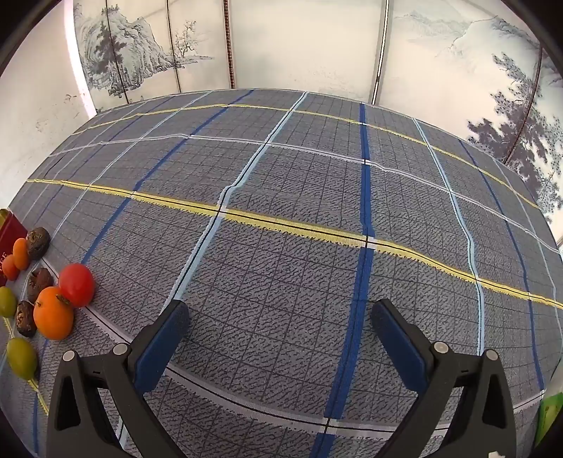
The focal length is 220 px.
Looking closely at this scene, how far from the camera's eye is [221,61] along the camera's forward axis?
57.9 cm

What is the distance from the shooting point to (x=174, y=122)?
272mm

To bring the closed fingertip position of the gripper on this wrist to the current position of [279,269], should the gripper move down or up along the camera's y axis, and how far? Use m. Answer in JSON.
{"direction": "up", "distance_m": 0.019}

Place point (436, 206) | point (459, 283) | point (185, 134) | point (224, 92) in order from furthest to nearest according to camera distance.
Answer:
point (224, 92), point (185, 134), point (436, 206), point (459, 283)

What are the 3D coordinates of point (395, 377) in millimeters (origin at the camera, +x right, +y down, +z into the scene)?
(62, 73, 87)

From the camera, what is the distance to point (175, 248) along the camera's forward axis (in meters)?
0.137

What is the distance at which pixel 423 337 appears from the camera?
6.7 centimetres

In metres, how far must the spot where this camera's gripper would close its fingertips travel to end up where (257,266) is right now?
0.026

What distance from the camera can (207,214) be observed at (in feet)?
0.508

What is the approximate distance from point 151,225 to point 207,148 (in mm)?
110

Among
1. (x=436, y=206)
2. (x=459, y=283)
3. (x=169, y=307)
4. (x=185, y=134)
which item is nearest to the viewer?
(x=169, y=307)

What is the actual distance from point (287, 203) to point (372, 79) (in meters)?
0.627

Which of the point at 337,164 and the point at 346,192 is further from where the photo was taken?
the point at 337,164

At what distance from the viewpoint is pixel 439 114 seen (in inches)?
17.17

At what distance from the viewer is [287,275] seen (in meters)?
0.126

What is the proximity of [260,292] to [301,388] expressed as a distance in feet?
0.189

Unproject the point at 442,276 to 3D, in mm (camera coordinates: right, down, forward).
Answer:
(115, 26, 121)

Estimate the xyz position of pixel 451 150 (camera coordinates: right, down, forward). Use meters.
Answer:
(0.267, -0.139, 0.237)

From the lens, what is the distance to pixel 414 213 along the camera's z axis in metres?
0.155

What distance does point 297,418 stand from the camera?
7.8 cm

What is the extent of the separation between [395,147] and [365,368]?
241 millimetres

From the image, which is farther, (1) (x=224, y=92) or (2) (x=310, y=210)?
(1) (x=224, y=92)

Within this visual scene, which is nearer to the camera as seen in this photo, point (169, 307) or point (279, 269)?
point (169, 307)

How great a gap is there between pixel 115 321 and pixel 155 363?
2.76 inches

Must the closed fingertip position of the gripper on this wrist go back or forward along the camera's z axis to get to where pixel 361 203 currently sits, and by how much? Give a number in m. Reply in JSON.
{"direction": "forward", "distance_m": 0.030}

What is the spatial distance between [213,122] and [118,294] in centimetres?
24.4

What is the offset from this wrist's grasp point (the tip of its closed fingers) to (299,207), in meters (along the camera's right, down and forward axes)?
(0.013, -0.060, 0.028)
